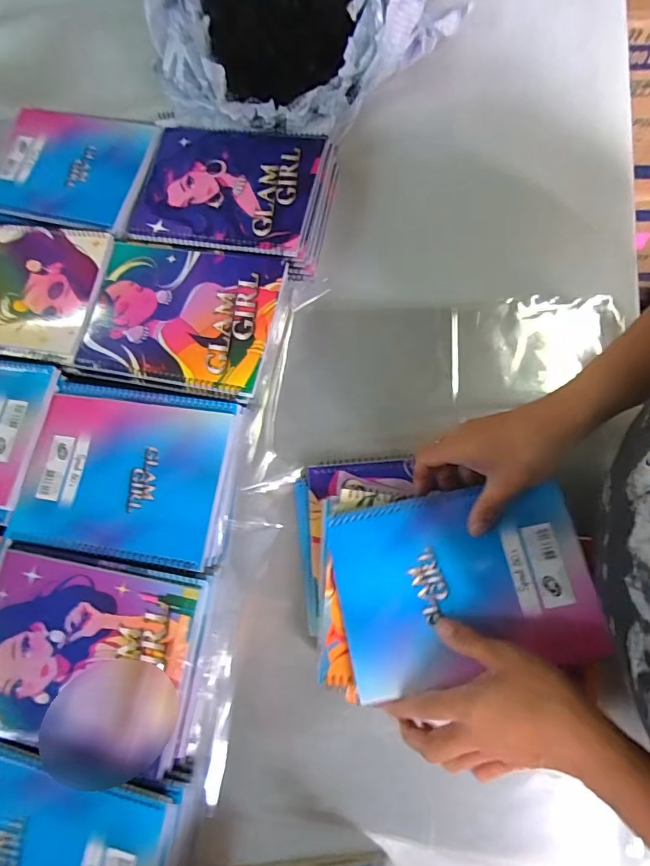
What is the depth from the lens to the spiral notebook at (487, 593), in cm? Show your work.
Edges: (340, 613), (587, 566)
Actual size across the line of sight ≈ 20.4 cm
Size in pixels = √((587 - 340)² + (613 - 566)²) = 251 px
Focal length ≈ 460 px
Distance = focal length · actual size / size in pixels = 460 · 20.4 / 251 = 37.4 cm
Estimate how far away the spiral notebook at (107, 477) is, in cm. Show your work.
Edges: (29, 464), (228, 497)
Actual size across the line of sight ≈ 19.3 cm
Size in pixels = √((228 - 29)² + (497 - 464)²) = 202 px
Distance = focal length · actual size / size in pixels = 460 · 19.3 / 202 = 44.0 cm
